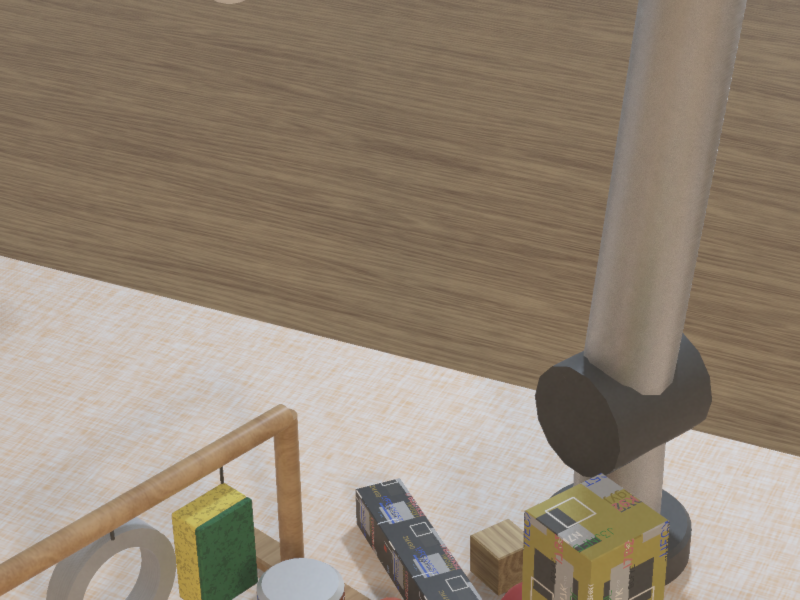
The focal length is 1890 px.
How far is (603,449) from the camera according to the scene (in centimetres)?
151.2

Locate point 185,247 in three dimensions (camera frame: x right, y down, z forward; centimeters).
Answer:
(-40.4, -9.9, 356.9)

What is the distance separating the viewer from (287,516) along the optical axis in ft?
5.148

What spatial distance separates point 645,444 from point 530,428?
28.7cm

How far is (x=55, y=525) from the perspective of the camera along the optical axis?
167.8 cm

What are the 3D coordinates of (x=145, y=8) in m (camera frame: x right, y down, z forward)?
(-0.614, -0.703, 4.567)

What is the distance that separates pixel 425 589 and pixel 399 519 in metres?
0.095

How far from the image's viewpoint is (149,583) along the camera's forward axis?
149.4cm

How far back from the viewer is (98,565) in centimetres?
142.8

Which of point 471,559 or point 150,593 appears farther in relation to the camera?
point 471,559

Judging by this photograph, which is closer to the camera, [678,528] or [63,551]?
[63,551]

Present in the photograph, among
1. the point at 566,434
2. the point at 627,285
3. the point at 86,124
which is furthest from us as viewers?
the point at 86,124

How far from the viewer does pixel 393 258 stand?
352.4 centimetres

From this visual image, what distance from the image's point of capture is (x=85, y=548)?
1425mm

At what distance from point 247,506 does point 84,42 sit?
3074mm

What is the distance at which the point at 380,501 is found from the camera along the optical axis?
1.638 m

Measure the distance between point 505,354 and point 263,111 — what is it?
107.8cm
